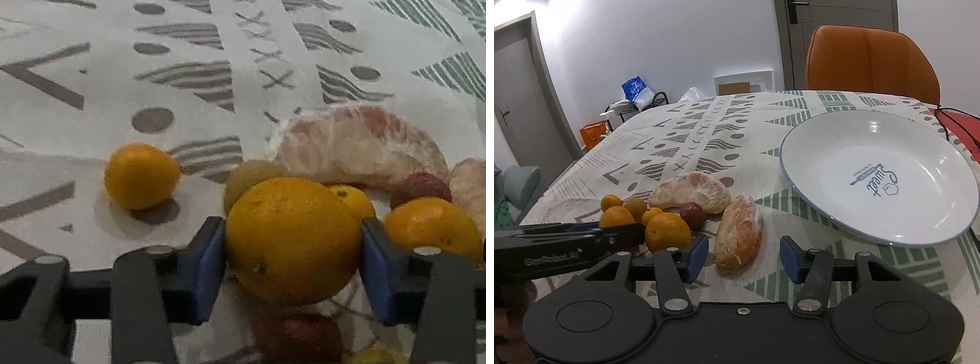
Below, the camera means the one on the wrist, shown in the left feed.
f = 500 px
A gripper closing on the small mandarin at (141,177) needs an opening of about 2.7 centimetres.
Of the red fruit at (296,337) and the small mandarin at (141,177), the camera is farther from the small mandarin.
